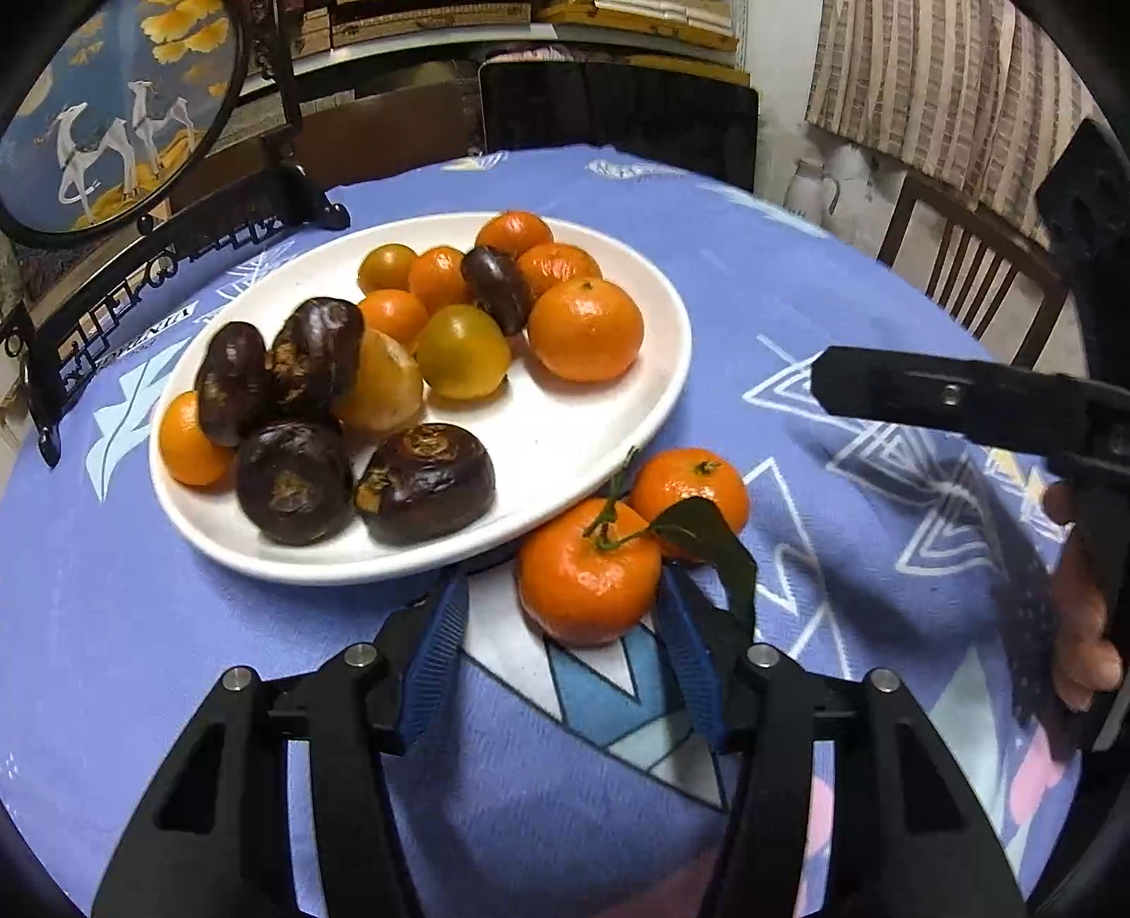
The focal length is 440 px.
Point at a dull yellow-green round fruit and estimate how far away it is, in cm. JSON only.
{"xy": [460, 349], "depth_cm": 15.7}
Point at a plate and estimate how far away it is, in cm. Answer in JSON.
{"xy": [555, 438], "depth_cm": 16.4}
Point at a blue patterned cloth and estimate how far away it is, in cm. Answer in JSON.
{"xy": [563, 789], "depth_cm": 9.3}
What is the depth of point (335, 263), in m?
0.236
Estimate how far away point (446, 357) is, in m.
0.157
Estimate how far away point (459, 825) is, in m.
0.085
